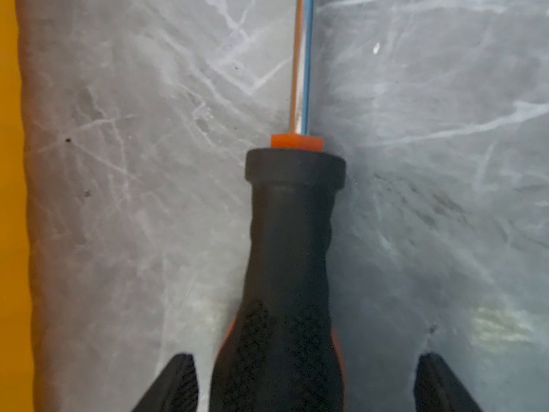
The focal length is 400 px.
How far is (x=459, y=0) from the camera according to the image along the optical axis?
0.326 feet

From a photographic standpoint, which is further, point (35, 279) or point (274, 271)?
point (35, 279)

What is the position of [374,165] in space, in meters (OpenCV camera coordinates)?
(0.028, -0.011, 0.107)

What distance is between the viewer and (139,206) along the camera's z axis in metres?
0.122

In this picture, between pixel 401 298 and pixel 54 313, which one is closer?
pixel 401 298

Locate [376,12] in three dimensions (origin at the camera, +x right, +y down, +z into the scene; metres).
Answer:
(0.029, -0.051, 0.105)

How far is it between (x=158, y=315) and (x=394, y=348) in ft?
0.217

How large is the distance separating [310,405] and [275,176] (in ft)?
0.150

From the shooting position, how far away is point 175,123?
119mm

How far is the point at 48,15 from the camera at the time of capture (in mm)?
127

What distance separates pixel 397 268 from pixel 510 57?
0.201ft

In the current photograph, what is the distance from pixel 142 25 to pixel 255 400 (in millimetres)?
101

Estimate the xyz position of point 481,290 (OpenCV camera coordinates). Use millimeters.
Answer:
(54, 20, 102)

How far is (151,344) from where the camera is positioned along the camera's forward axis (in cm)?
12.3

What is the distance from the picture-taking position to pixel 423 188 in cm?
10.4

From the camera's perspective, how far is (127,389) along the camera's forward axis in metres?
0.125

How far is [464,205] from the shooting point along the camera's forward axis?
0.334ft

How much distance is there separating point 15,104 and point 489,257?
0.138 m

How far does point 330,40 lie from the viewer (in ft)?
0.355

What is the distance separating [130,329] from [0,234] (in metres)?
0.041

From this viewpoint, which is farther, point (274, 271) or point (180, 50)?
point (180, 50)
